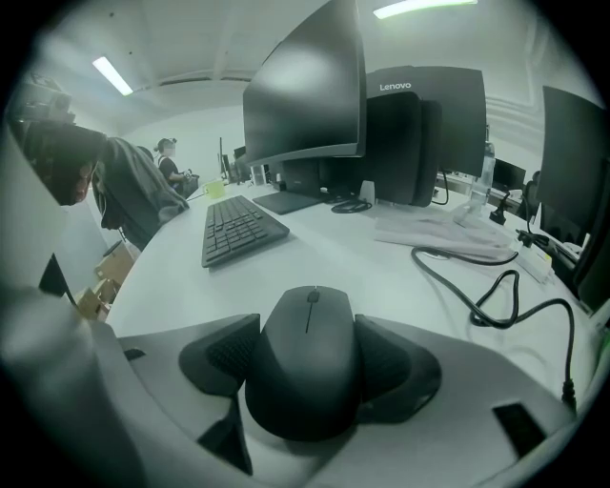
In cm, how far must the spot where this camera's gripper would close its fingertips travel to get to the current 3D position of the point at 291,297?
1.3

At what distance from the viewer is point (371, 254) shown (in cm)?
17.8

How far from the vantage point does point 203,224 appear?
0.339m

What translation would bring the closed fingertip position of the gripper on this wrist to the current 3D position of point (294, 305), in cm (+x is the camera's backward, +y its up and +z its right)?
(0.5, 0.9, -0.1)

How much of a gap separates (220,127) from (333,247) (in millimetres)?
4117

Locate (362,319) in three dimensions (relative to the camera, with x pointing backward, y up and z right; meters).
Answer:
(-0.079, -0.046, 0.035)

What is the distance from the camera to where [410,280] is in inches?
5.25

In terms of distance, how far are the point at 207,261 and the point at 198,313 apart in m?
0.074

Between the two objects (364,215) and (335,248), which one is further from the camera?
(364,215)

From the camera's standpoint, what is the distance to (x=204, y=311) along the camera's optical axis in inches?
4.79

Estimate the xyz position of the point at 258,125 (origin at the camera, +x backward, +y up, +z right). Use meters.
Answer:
(-0.354, 0.369, -0.145)

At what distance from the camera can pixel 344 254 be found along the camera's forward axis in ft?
0.608

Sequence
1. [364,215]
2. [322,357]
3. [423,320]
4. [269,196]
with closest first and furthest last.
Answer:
[322,357] < [423,320] < [364,215] < [269,196]

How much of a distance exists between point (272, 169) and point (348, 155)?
66.5 cm

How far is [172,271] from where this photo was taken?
0.179m

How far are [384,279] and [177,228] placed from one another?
528 millimetres

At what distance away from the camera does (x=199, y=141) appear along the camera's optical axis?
2.373 meters

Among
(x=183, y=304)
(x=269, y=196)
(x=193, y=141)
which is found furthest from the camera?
(x=193, y=141)

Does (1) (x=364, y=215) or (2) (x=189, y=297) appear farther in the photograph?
(1) (x=364, y=215)

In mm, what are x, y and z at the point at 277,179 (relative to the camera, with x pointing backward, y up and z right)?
(-730, 357, -152)

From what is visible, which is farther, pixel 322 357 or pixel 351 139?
pixel 351 139

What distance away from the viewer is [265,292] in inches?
5.58

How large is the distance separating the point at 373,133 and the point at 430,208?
23.5cm

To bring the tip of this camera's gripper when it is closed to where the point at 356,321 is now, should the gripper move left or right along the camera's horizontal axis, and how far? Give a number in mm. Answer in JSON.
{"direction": "right", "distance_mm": 40}

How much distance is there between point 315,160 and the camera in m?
0.342

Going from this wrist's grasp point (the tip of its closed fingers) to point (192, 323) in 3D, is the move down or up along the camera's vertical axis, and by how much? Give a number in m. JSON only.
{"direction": "down", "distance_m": 0.024}
